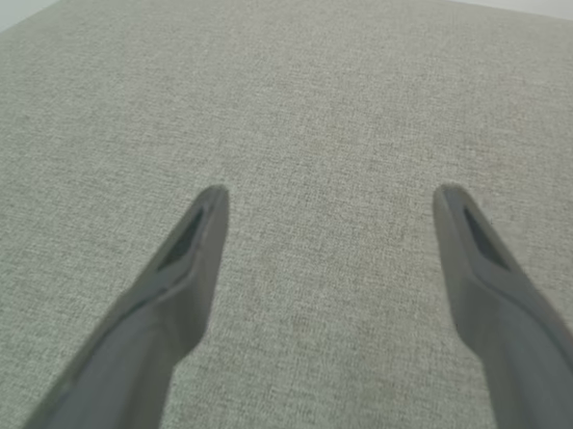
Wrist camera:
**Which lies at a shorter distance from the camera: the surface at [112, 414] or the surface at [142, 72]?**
surface at [112, 414]

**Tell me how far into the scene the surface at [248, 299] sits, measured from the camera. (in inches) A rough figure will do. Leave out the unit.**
8

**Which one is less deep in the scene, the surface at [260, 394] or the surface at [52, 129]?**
surface at [260, 394]

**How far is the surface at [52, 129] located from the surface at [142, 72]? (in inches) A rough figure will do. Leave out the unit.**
3

